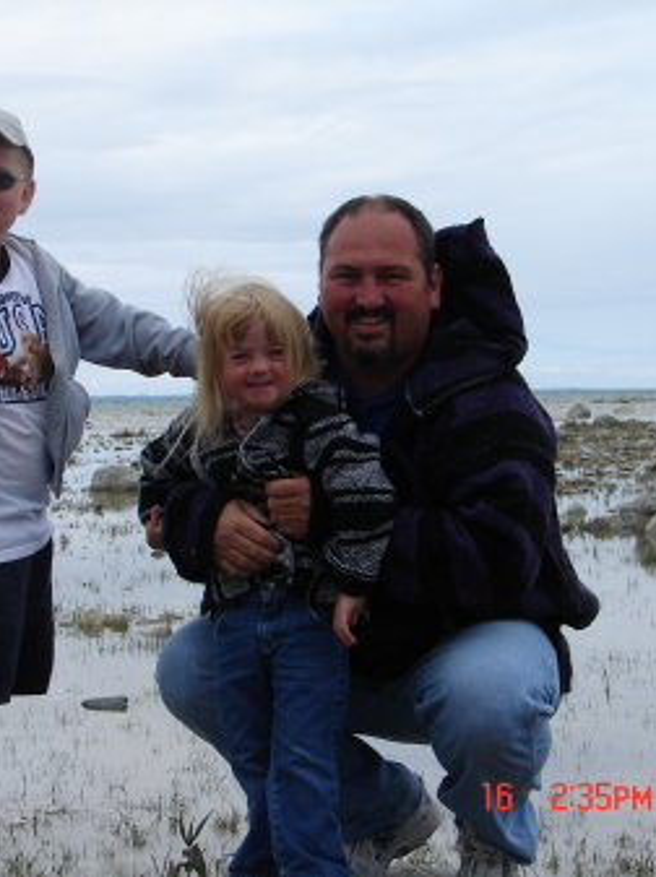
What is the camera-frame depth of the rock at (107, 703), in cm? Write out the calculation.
Edges: (80, 703), (128, 703)
Physical size parallel to the image plane ≈ 22.3 cm
Size in pixels = 128 - 80 = 48 px
Focal length ≈ 1360 px
Distance from the camera = focal length · physical size / size in pixels = 1360 · 22.3 / 48 = 631.8 cm
